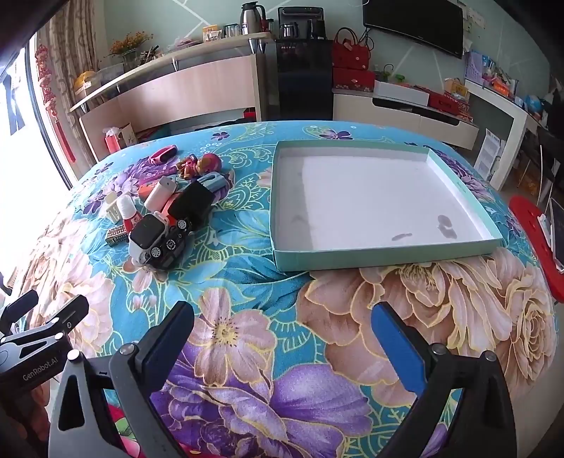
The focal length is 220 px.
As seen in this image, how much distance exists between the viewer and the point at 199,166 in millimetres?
305

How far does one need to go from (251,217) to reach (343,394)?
8.22 inches

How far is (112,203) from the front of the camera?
0.842 ft

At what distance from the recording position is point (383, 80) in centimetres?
117.8

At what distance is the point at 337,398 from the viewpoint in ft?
0.412

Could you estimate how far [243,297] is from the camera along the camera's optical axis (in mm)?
188

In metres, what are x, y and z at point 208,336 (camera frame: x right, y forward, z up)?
(-0.062, 0.164, -0.080)

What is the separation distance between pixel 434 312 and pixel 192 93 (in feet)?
5.631

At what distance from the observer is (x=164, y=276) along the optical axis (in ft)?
0.680

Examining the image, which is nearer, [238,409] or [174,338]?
[174,338]

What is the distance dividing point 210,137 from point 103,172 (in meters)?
0.326

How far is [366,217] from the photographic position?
0.796ft

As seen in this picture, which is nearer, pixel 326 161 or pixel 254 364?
pixel 254 364

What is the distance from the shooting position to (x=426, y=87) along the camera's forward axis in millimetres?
1160

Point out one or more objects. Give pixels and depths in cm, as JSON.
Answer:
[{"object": "tray", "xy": [353, 262], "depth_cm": 19.1}]

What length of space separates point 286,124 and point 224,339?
1.487 ft

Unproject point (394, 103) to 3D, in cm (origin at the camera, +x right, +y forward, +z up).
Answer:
(76.9, 109.2, 94.0)

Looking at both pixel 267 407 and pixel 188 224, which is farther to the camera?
pixel 188 224
